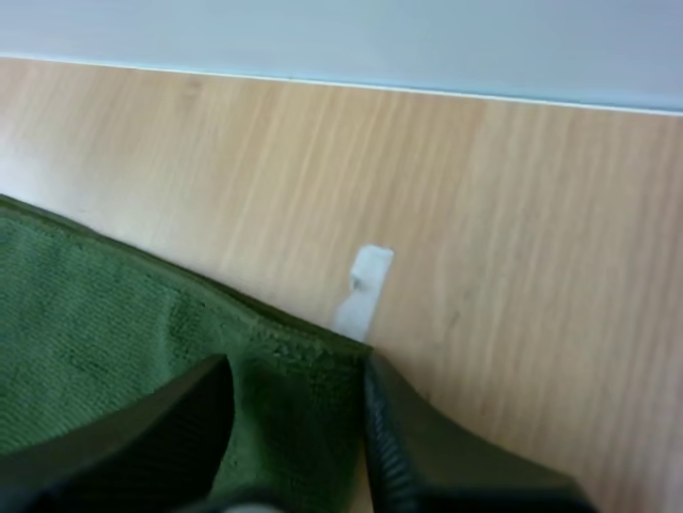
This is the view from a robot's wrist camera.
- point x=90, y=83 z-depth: 9 inches
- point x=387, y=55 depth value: 5 inches
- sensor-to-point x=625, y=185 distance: 4 inches
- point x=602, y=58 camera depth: 4 inches
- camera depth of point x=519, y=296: 5 inches
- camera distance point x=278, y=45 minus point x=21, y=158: -3 inches
